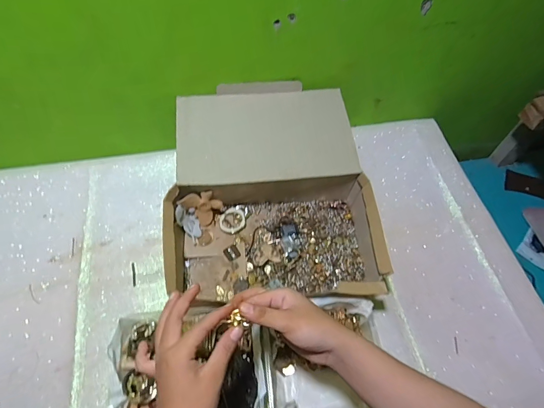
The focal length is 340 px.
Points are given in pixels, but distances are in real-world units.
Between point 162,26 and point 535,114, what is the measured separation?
28.59 inches

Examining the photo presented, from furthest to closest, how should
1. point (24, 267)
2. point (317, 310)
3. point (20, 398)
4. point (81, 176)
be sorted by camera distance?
1. point (81, 176)
2. point (24, 267)
3. point (20, 398)
4. point (317, 310)

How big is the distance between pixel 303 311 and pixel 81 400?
37.5 cm

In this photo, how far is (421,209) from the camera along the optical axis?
0.68 meters

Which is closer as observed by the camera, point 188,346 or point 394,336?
point 188,346

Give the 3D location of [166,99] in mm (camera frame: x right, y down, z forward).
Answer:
(-193, -191, 631)

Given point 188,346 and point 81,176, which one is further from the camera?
point 81,176

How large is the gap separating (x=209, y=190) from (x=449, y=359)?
0.48 m

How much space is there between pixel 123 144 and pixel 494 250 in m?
0.74

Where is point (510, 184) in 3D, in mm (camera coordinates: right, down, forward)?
(621, -51, 896)

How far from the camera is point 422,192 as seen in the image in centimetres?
69.7

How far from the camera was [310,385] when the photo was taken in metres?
0.51

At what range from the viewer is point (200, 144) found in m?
0.60

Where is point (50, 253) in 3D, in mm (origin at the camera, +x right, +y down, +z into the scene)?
(-396, 88, 613)

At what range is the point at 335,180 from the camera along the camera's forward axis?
0.61 m

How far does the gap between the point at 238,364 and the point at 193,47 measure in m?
0.50

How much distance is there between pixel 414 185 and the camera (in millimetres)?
703

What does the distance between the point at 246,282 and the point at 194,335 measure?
0.25 metres

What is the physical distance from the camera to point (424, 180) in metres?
0.71

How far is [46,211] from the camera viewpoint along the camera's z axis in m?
0.65

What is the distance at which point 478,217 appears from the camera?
0.66 meters

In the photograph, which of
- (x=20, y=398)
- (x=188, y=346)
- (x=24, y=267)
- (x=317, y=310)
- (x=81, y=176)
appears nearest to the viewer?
(x=188, y=346)

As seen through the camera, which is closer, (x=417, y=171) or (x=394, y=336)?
(x=394, y=336)
